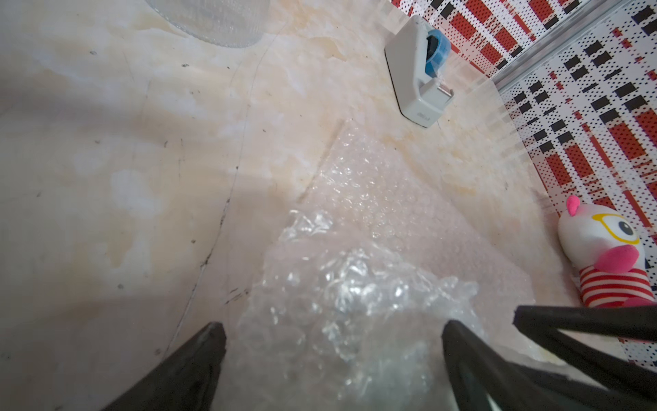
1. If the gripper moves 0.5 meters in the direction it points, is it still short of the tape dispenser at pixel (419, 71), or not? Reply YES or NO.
NO.
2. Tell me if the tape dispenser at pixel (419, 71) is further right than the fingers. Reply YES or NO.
YES.
